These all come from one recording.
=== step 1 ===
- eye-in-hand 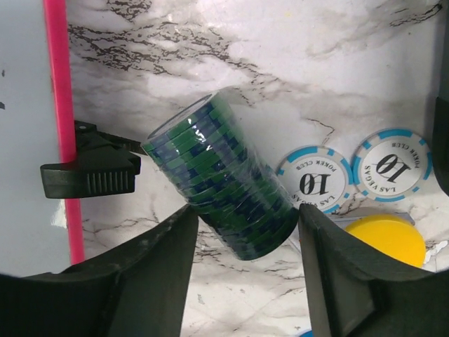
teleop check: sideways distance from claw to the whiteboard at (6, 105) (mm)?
77 millimeters to the left.
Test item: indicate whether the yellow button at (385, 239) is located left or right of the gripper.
Right.
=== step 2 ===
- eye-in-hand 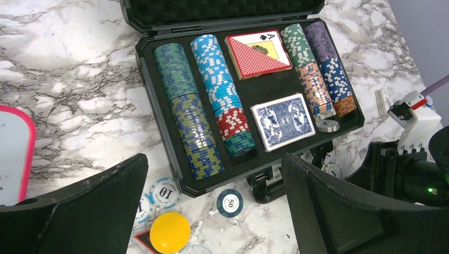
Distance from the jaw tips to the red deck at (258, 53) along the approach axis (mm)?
221 millimeters.
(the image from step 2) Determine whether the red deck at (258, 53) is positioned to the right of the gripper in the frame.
Yes.
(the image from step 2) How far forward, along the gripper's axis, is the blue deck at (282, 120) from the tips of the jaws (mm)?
139 millimeters.
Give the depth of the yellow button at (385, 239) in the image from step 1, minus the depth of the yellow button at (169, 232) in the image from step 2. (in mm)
-128 millimeters.
